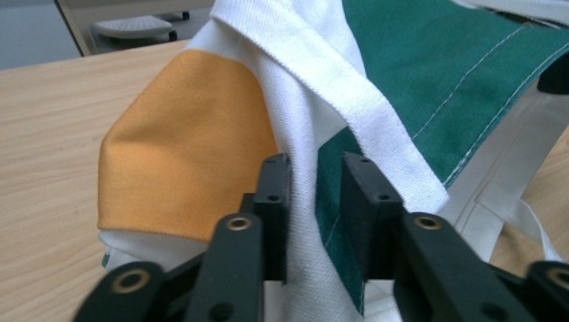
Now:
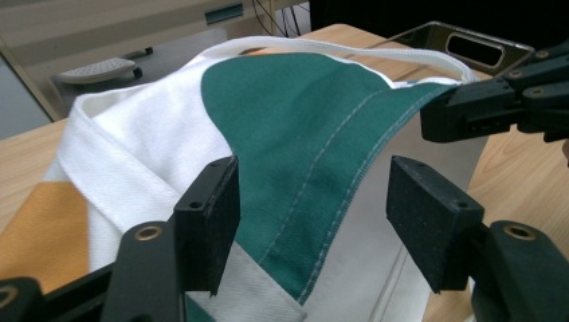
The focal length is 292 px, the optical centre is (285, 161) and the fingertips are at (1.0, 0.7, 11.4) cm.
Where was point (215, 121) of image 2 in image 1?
[351, 29]
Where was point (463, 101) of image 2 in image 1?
out of view
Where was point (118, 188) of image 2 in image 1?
[298, 49]
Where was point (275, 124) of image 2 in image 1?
[402, 46]
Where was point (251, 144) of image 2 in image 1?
[379, 59]
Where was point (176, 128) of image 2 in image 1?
[322, 23]
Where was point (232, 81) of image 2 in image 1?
out of view
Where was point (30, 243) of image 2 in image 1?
[169, 106]
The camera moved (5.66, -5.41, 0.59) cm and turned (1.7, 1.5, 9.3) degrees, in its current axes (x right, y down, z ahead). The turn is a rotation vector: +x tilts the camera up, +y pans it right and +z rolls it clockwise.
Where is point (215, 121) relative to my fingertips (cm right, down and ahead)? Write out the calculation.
In image 1: (351, 29)
Lens distortion: small
Without the rotation = (351, 29) rotated by (-1.7, -1.5, -9.3) degrees = (321, 32)
Disparity in x = 321 − 215 = 106 px
Pixels from centre = 321 − 285 = 36 px
Depth = (focal length × move right − pixels from centre × move ahead) / disparity = (292 × 5.66 − 36 × 0.59) / 106 = (1652.72 − 21.24) / 106 = 1631.48 / 106 = 15.4 cm
Right of the camera = (x − centre x) × depth / focal length = (215 − 285) × 15.4 / 292 = -3.7 cm
Down from the camera = (y − centre y) × depth / focal length = (121 − 161) × 15.4 / 292 = -2.1 cm
From the fingertips = (right, down, depth) − fingertips = (-3.7, -2.1, 15.4) − (1.0, 0.7, 11.4) = (-4.7, -2.8, 4.0) cm
Would closing now pinch that exact spot? no
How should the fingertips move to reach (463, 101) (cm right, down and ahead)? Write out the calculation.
In image 1: out of view, so can't triangulate
Estimated depth ≈ 13.9 cm
Right of the camera = (x − centre x) × depth / focal length = (463 − 285) × 13.9 / 292 = 8.5 cm
Down from the camera = (y − centre y) × depth / focal length = (101 − 161) × 13.9 / 292 = -2.9 cm
From the fingertips = (right, down, depth) − fingertips = (8.5, -2.9, 13.9) − (1.0, 0.7, 11.4) = (7.5, -3.6, 2.5) cm
Would closing now pinch that exact spot? no
